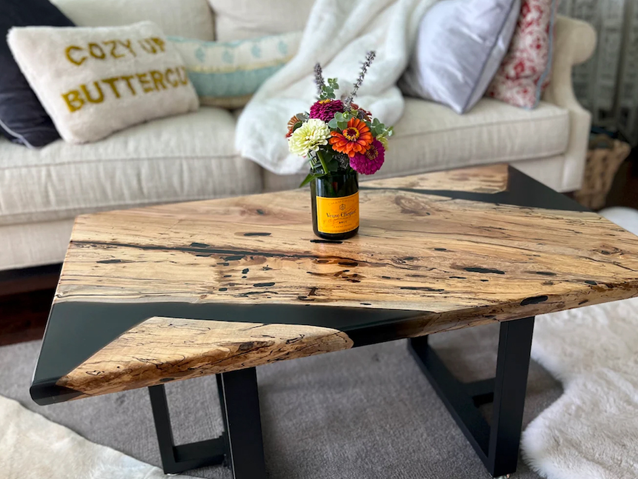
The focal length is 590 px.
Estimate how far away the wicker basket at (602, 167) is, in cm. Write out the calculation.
Opposite edges: (613, 138), (585, 207)
True span ≈ 29.1 cm
Span in pixels = √((613 - 585)² + (207 - 138)²) = 74 px
Distance from the camera = focal length · true span / span in pixels = 590 · 29.1 / 74 = 232.0 cm
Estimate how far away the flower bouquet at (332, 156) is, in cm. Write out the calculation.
Opposite edges: (316, 64), (353, 235)
True span ≈ 31.3 cm
Span in pixels = √((353 - 316)² + (235 - 64)²) = 175 px
Distance from the camera = focal length · true span / span in pixels = 590 · 31.3 / 175 = 105.5 cm
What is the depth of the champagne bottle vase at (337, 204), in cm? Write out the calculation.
Opposite edges: (334, 172), (334, 239)
True span ≈ 12.3 cm
Span in pixels = 239 - 172 = 67 px
Distance from the camera = focal length · true span / span in pixels = 590 · 12.3 / 67 = 108.3 cm
